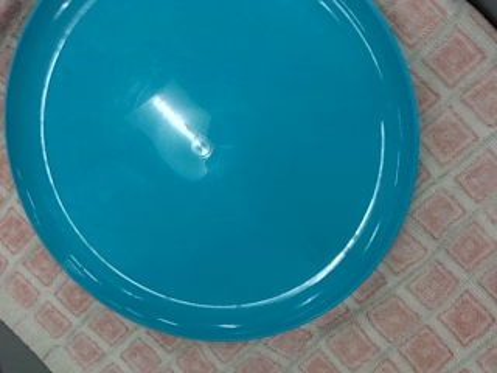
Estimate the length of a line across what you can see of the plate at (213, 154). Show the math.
Actual size ≈ 17.5 cm
Opposite edges: (13, 170), (415, 170)
Size in the image = 415 - 13 = 402 px
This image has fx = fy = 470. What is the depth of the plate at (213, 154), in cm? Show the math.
Depth = focal length * actual size / size in the image = 470 * 17.5 / 402 = 20.5 cm
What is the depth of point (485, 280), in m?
0.20
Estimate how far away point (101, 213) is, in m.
0.22
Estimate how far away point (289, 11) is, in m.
0.19
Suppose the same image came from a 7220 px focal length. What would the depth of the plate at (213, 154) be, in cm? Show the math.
Depth = focal length * actual size / size in the image = 7220 * 17.5 / 402 = 314.3 cm
